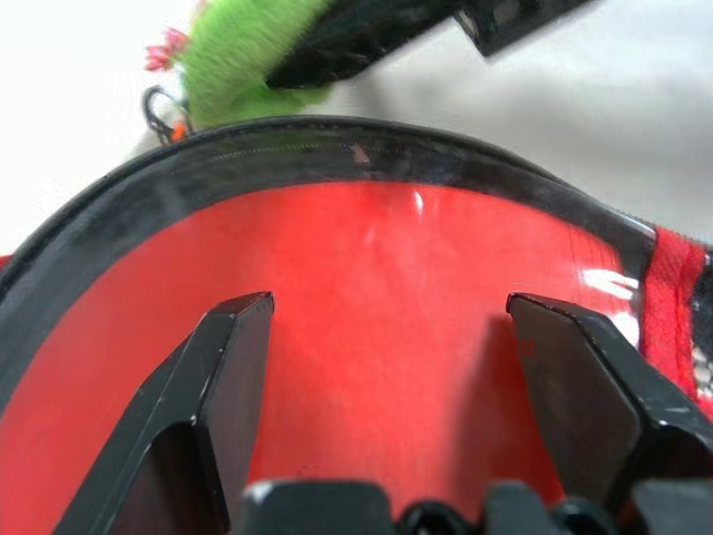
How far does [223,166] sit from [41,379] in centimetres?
7.2

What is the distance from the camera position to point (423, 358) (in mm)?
105

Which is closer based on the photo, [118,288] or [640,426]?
[640,426]

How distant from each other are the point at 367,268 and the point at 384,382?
0.104 feet

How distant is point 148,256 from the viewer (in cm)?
11.8

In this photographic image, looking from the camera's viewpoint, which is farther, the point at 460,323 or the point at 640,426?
the point at 460,323

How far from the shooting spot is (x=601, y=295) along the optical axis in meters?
0.11

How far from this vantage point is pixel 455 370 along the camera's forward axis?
0.334ft

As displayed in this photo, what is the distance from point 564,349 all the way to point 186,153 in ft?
0.37

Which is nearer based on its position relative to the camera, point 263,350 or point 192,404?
point 192,404

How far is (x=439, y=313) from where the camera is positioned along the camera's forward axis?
0.11 metres

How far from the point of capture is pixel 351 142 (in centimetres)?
13.7

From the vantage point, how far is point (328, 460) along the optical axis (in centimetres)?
9.2

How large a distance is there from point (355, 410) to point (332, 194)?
6.5 cm

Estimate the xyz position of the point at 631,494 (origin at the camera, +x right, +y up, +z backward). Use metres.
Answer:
(0.035, -0.029, -0.055)

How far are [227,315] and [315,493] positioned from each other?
35 mm

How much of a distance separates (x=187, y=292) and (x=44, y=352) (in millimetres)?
36

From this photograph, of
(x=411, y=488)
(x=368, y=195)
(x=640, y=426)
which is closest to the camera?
(x=640, y=426)

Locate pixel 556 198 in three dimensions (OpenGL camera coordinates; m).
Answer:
(0.060, 0.021, -0.127)

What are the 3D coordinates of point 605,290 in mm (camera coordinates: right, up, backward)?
(67, -5, -114)

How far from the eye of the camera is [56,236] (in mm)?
111

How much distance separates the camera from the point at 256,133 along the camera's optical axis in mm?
133

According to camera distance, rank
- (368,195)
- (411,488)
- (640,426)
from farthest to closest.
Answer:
(368,195), (411,488), (640,426)
